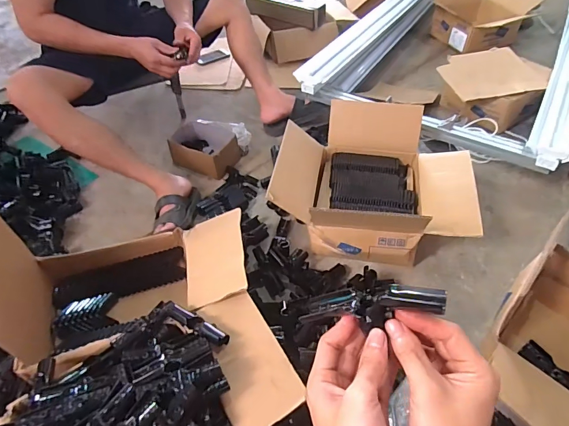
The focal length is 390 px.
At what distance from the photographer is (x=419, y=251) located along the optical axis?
1028 mm

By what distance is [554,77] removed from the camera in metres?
1.22

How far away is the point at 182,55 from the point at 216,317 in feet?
2.60

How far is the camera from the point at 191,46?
1174mm

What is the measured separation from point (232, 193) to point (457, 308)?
69.1 centimetres

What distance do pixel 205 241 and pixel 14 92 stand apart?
0.57 meters

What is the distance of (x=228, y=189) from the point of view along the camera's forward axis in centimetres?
121.7

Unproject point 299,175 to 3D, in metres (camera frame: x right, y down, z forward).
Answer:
(0.042, -0.099, 1.018)

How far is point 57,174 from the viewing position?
4.118 ft

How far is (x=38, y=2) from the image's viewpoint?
3.440ft

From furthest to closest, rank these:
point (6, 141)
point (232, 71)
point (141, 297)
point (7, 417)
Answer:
point (232, 71) → point (6, 141) → point (141, 297) → point (7, 417)

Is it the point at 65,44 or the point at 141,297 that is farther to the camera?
the point at 65,44

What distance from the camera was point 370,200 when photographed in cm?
103.7

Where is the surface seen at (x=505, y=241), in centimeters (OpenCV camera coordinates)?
(62.6, 8.0, 106.3)

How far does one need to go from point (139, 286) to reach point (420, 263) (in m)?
0.72

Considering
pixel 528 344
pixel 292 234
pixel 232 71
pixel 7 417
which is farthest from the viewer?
pixel 232 71

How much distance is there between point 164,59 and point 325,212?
69.3cm

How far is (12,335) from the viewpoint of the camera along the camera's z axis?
2.364 feet

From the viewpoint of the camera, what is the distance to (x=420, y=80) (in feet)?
5.18

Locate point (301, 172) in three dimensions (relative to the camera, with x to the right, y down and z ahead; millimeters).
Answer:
(47, -107, 1023)

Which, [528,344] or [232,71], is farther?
[232,71]

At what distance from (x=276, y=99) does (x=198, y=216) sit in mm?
516
